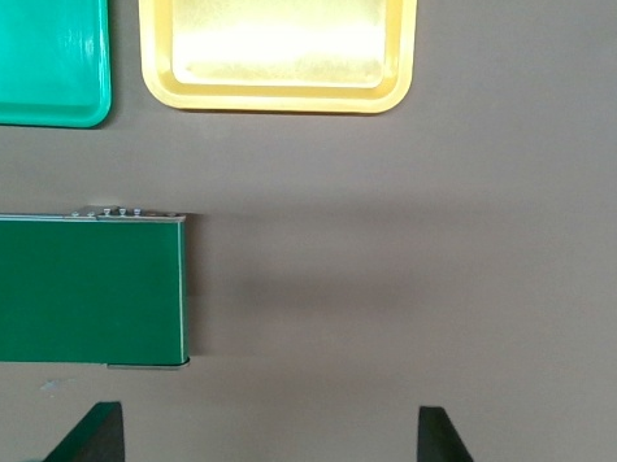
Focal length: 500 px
Q1. I want the depth gap: how far behind the point at (439,456) is the point at (481,53)?
A1. The point at (481,53) is farther by 15.6 inches.

Q2. At what distance from the camera does the point at (264,401) appear?
A2. About 23.6 inches.

Q3. Measure how far the point at (405,133) and the point at (429,335) are from each other.
A3. They're about 9.2 inches apart.

Q4. Distance from the point at (439,456) to the point at (556,55)?
A4. Around 20.3 inches.

